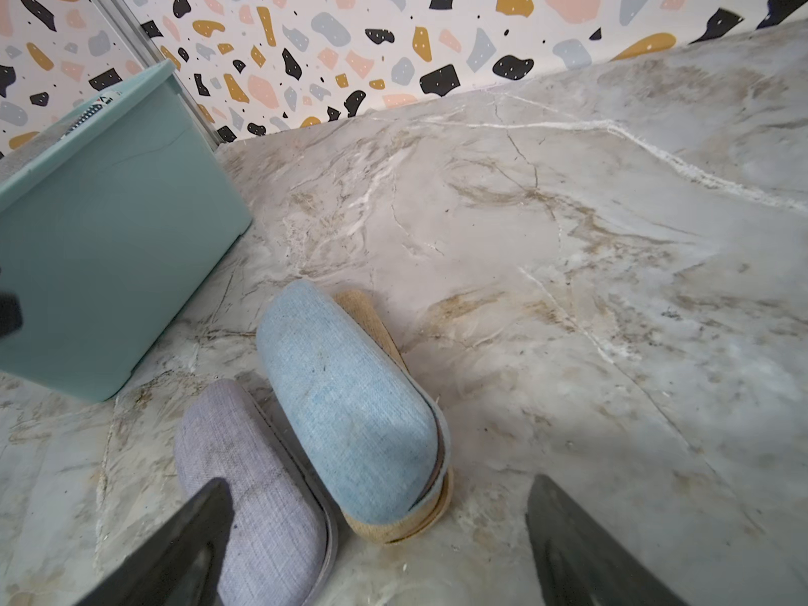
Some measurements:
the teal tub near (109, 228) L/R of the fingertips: Left.
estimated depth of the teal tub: 31.1 cm.
